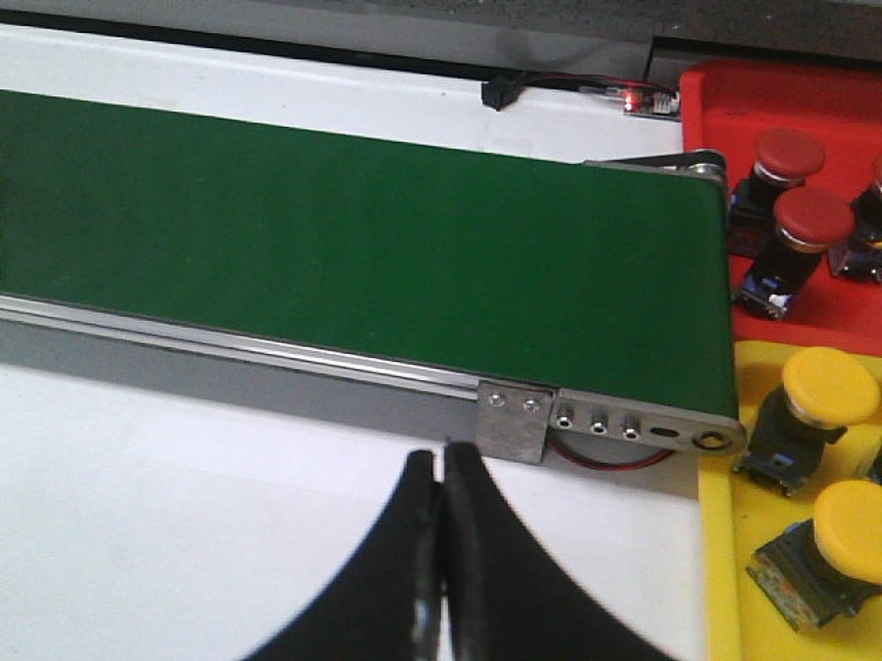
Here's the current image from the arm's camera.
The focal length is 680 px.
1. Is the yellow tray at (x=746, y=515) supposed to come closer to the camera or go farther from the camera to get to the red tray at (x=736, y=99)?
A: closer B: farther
B
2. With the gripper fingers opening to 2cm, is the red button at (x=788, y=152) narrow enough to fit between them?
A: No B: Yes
A
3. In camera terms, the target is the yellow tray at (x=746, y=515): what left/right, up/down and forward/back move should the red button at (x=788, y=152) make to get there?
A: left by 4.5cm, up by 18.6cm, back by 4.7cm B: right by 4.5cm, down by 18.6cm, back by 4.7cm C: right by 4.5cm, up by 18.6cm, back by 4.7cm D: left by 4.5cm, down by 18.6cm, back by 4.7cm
D
